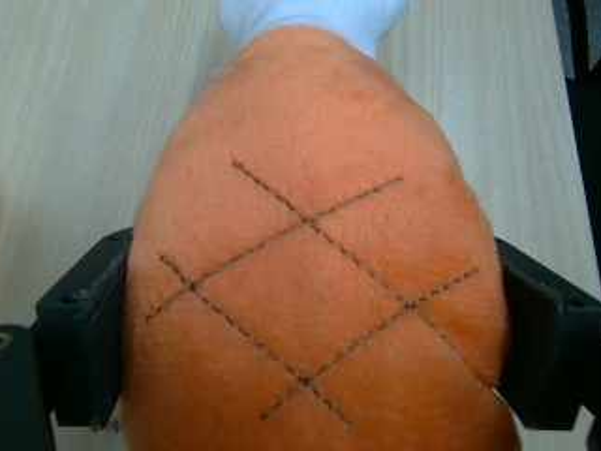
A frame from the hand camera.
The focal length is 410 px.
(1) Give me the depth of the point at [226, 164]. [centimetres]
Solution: 6.7 cm
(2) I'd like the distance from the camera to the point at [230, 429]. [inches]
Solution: 2.4 in
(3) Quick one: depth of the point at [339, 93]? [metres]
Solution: 0.071 m
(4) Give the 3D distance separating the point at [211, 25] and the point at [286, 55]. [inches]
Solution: 3.9 in
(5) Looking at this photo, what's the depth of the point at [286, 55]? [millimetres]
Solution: 77 mm
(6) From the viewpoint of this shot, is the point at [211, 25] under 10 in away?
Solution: yes
